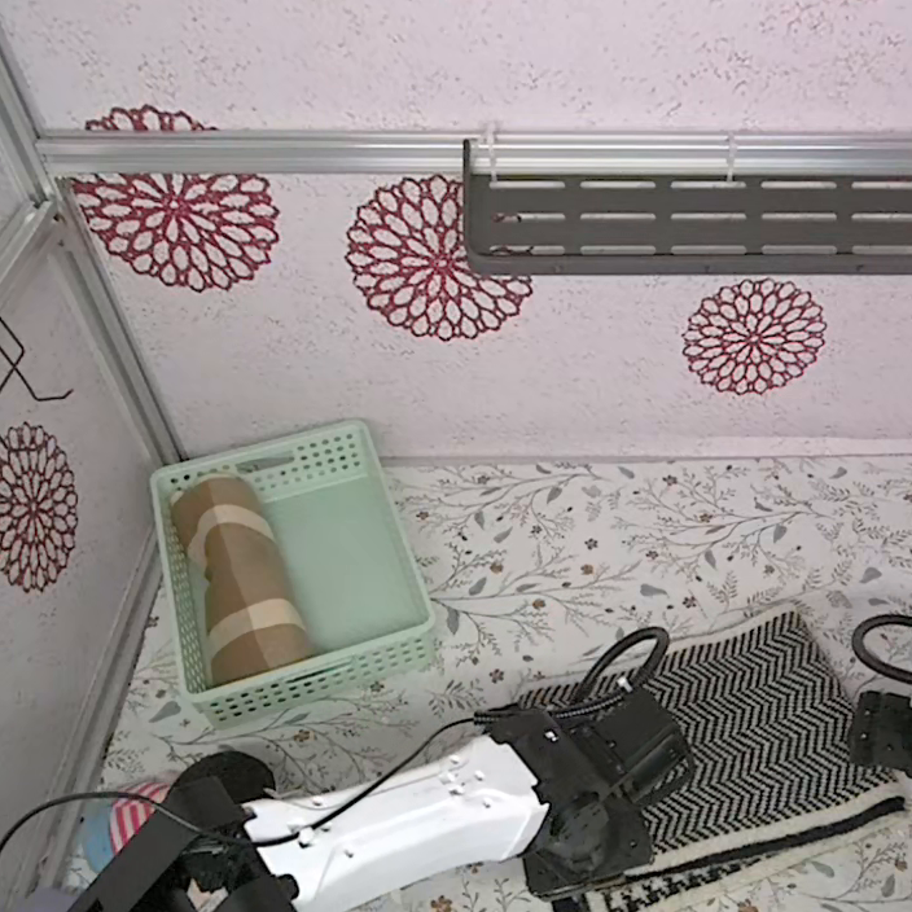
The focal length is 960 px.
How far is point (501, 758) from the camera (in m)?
0.593
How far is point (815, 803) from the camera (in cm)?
91.2
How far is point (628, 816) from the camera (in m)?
0.778
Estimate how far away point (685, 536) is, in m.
1.177
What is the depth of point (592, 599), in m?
1.105
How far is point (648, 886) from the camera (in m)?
0.881
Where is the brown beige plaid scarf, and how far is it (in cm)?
(254, 619), 100.3 cm
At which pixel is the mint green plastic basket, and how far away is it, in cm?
(288, 573), 116.0 cm
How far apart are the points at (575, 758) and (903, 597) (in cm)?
61.6
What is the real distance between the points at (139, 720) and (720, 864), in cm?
61.3
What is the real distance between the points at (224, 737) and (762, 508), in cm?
67.3
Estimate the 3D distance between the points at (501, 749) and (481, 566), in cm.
55.4
